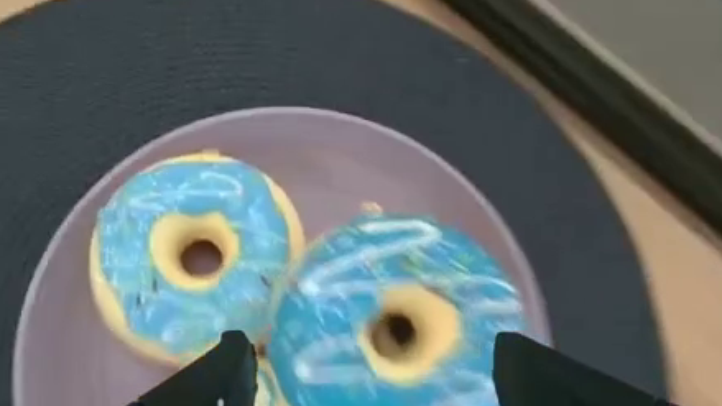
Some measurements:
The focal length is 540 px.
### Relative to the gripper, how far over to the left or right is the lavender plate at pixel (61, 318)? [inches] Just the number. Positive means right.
-4.3

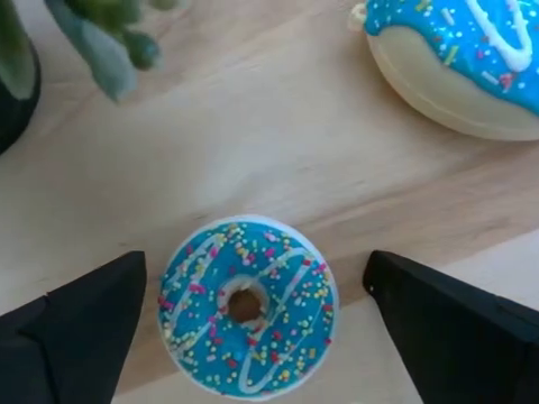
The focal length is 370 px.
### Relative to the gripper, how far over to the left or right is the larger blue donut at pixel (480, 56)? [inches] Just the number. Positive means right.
2.5

